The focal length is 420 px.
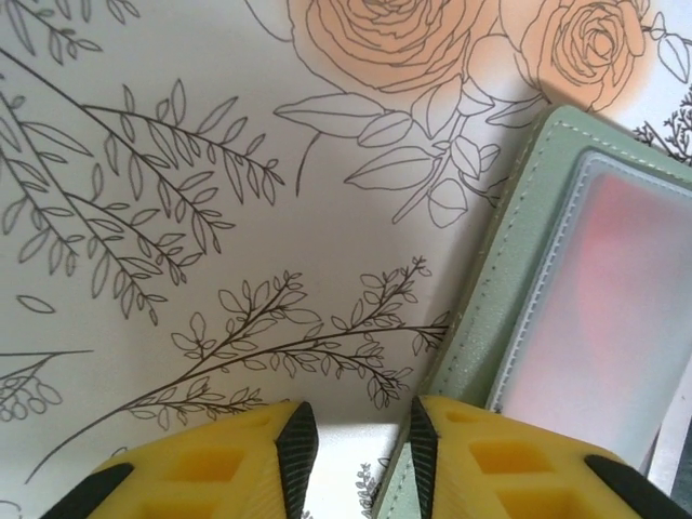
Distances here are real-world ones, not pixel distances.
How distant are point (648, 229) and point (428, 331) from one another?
0.05m

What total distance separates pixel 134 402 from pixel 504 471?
0.07 m

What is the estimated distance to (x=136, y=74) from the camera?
66mm

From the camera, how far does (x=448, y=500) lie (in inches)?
2.45

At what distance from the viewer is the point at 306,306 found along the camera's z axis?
0.276ft

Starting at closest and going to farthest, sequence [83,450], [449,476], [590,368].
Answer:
[449,476] < [83,450] < [590,368]

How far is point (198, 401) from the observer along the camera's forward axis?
0.276 feet

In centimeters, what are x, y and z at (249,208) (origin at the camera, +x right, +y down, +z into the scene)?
(-1.8, -0.9, 7.6)

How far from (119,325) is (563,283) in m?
0.09

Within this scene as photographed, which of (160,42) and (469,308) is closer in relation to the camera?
(160,42)

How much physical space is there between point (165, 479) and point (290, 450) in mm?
23

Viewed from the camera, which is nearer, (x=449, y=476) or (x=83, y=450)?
(x=449, y=476)

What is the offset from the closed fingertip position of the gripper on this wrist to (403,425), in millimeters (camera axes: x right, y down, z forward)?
(11, 4, 5)

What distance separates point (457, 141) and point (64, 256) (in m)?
0.07

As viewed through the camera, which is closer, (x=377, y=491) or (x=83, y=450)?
(x=83, y=450)

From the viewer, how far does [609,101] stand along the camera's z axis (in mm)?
88

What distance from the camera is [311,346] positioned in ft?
0.28

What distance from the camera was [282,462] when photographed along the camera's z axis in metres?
0.07

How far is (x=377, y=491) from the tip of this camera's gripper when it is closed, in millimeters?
24

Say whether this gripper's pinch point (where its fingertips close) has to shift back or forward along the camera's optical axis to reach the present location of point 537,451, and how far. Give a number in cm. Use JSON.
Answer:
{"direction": "back", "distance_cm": 2.8}

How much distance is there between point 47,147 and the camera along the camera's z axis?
66 mm

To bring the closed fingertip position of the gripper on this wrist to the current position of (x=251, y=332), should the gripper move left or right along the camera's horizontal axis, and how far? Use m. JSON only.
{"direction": "left", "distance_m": 0.021}

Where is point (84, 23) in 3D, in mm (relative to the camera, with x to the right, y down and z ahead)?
(-40, -36, 63)

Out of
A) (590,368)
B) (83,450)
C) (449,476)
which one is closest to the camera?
(449,476)

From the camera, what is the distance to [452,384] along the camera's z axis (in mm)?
96

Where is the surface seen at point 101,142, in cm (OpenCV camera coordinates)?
(-4.0, -1.9, 6.8)

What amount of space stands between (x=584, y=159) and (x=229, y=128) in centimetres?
7.0
